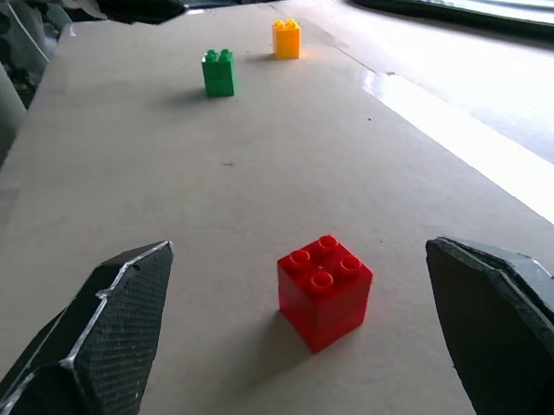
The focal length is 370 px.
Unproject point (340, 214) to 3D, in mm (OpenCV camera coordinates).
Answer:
(42, 5, 242)

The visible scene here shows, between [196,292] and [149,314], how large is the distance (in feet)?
0.382

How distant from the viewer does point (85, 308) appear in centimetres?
6.4

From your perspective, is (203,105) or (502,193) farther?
(203,105)

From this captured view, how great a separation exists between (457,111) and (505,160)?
0.276 ft

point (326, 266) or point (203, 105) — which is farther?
point (203, 105)

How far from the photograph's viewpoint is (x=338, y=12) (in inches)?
26.20

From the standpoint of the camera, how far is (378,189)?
0.857 ft

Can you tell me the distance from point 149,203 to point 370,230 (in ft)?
0.499

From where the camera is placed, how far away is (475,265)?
77 mm

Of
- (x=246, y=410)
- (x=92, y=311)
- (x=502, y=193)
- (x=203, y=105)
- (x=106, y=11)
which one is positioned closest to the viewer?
(x=92, y=311)

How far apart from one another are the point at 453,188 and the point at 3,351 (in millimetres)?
283

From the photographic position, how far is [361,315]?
173 millimetres

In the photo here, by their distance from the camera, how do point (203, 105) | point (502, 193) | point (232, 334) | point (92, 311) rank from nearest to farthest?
1. point (92, 311)
2. point (232, 334)
3. point (502, 193)
4. point (203, 105)

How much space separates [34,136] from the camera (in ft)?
1.120

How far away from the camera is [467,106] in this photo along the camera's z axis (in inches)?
14.14

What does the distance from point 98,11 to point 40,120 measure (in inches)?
5.13

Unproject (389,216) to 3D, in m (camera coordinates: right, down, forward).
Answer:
(0.073, 0.006, 0.239)

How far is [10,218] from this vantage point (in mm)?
250

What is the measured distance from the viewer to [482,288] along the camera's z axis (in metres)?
0.074

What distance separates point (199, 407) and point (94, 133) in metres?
0.281

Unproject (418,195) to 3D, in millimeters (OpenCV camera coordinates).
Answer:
(98, -8, 255)

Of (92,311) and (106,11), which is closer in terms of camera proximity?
(92,311)
